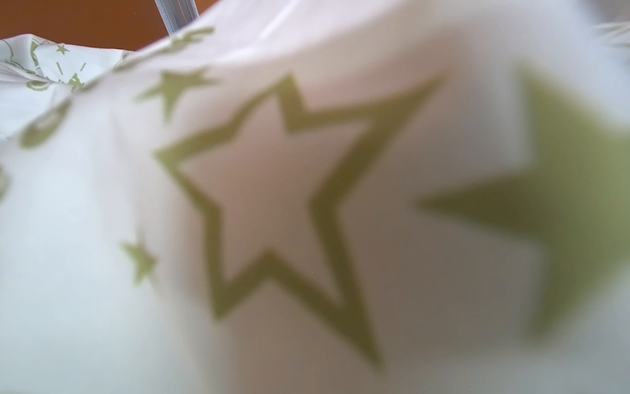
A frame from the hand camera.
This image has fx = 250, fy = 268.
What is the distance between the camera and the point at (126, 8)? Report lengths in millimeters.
295mm

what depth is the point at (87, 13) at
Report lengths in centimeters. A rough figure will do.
25cm

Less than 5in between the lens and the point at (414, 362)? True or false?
True

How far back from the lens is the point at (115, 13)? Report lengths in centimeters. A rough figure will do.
28cm

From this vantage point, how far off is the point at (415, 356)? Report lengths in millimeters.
72mm

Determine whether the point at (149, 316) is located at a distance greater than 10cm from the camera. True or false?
False

